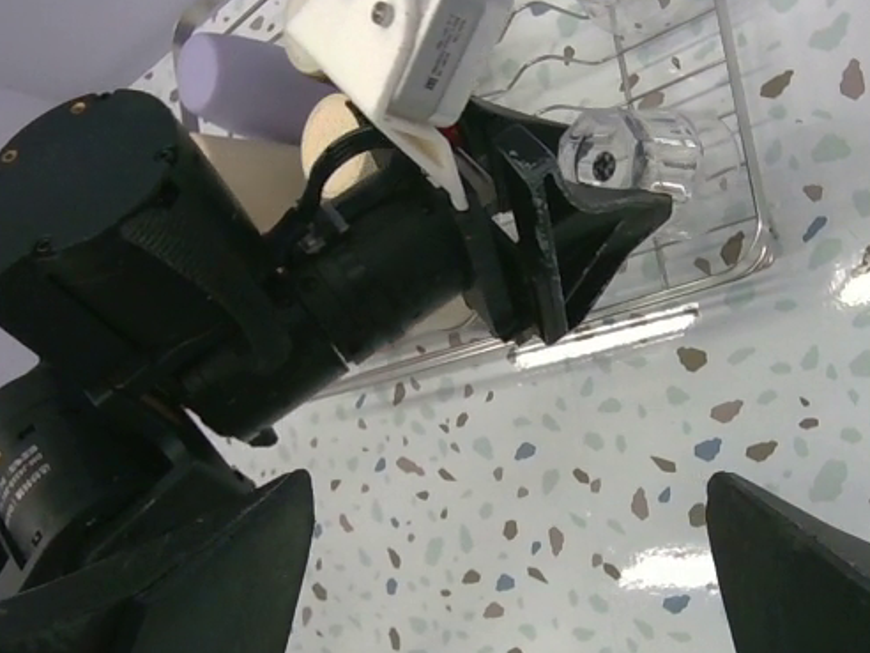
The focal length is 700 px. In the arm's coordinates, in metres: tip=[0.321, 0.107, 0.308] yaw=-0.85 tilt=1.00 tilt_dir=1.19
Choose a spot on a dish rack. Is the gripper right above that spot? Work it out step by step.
Dish rack: pixel (557, 66)
Where the gripper would land: (818, 426)
Error right in the image ~ -0.163 m
Error up in the image ~ 0.239 m
Image right, in the arm's axes = (cos(yaw), sin(yaw)) = (cos(-0.85), sin(-0.85)) = (0.660, -0.751)
Image up, in the arm's axes = (-sin(yaw), cos(yaw)) = (0.751, 0.660)
Move = error right * image right + error up * image up = -0.163 * (0.660, -0.751) + 0.239 * (0.751, 0.660) = (0.072, 0.280) m
Goal = tip + move = (0.321, 0.107) + (0.072, 0.280) = (0.393, 0.387) m
Length of the move = sqrt(0.072**2 + 0.280**2) = 0.289 m
Lined up (within 0.02 m)? 0.289 >= 0.02, so no
